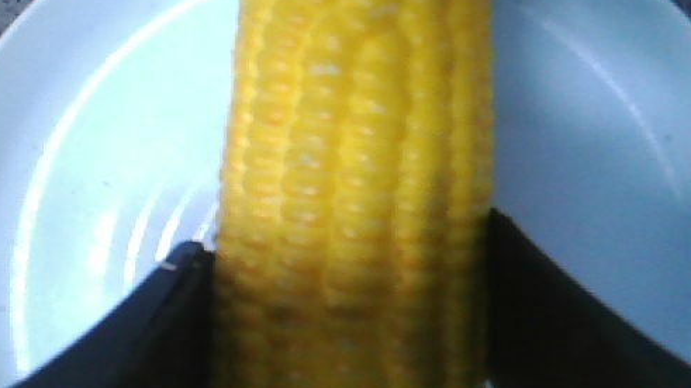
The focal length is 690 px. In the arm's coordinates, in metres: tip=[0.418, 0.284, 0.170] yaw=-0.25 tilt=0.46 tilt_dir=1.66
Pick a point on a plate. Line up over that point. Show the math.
Plate: pixel (643, 172)
Spot straight below the gripper: (355, 289)
Error right in the image ~ 0.055 m
Error up in the image ~ 0.017 m
Image right, in the arm's axes = (cos(yaw), sin(yaw)) = (cos(-0.25), sin(-0.25)) = (0.969, -0.247)
Image up, in the arm's axes = (-sin(yaw), cos(yaw)) = (0.247, 0.969)
Move = error right * image right + error up * image up = 0.055 * (0.969, -0.247) + 0.017 * (0.247, 0.969) = (0.057, 0.003) m
Target = tip + move = (0.418, 0.284) + (0.057, 0.003) = (0.475, 0.287) m
Length of the move = sqrt(0.057**2 + 0.003**2) = 0.057 m
Lined up before the move (within 0.02 m)? 0.057 >= 0.02, so no
